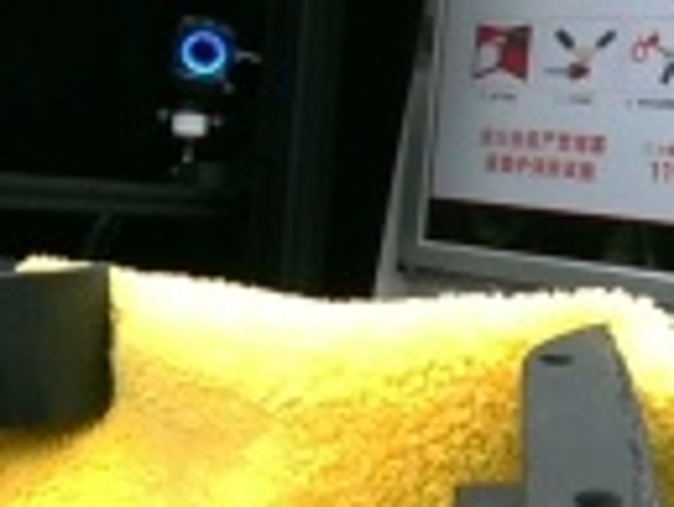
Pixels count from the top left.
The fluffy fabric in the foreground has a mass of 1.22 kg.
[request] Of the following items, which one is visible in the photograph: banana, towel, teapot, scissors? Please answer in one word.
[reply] Towel
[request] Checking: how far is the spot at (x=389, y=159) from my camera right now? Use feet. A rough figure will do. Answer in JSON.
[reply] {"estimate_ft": 5}
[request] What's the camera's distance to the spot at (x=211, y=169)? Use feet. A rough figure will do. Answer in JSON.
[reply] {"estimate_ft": 5}
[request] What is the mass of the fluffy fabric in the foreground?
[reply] The fluffy fabric has a mass of 1.22 kg.
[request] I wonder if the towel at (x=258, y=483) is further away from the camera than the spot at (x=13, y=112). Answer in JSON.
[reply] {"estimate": false}
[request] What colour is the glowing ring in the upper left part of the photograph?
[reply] Blue
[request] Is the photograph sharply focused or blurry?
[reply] Blurry and low in detail
